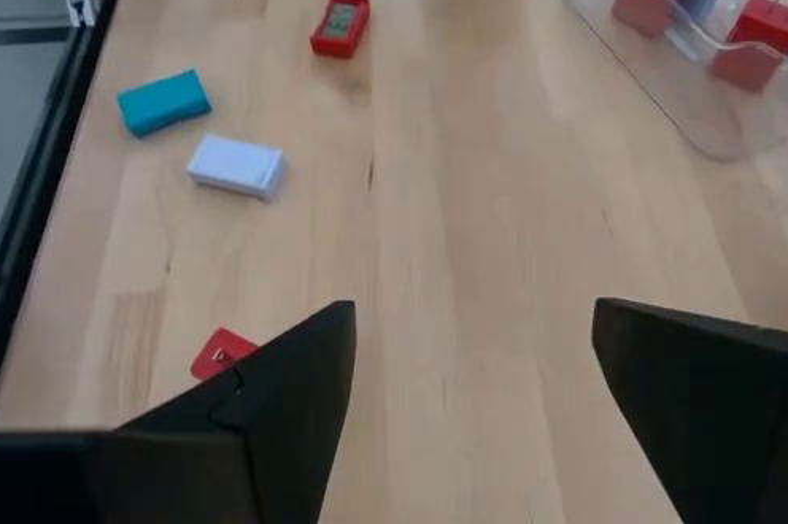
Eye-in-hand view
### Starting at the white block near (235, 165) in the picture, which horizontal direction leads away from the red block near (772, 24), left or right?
left

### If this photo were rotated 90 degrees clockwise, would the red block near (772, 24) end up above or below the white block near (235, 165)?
below

